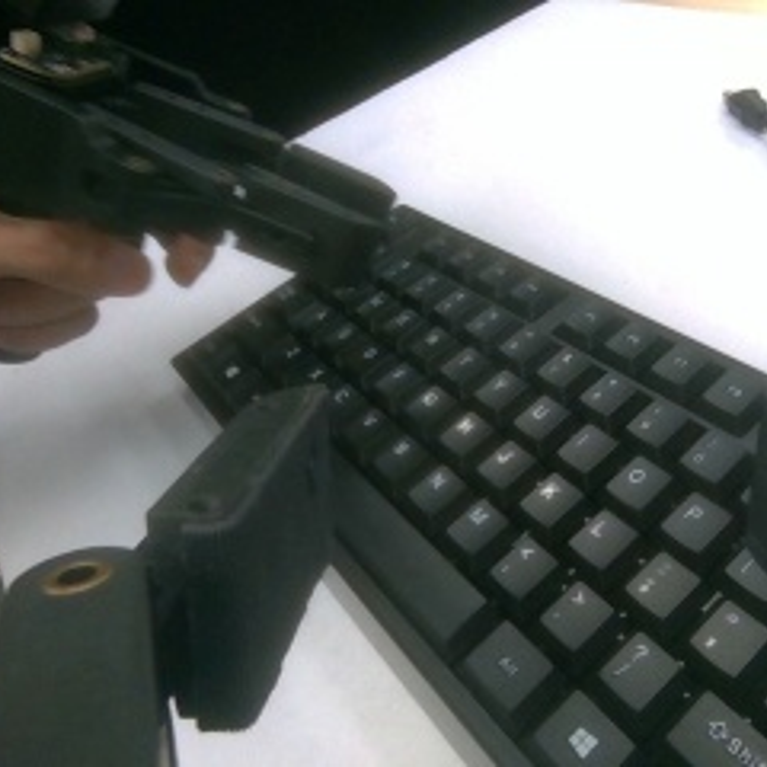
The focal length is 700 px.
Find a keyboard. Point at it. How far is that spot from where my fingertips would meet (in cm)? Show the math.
Where the fingertips would meet: pixel (533, 424), depth ≈ 11.2 cm
Keyboard: pixel (548, 423), depth ≈ 20.8 cm
Ahead = object depth - fingertip depth = 20.8 - 11.2 = 9.6 cm
Right of the fingertips ≈ 1.2 cm
Down from the fingertips ≈ 0.5 cm
Distance = √(ahead² + right² + down²) = √(9.6² + 1.2² + 0.5²) = 9.7 cm
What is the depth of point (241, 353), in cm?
27.7
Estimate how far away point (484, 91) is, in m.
0.451
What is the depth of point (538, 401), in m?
0.215
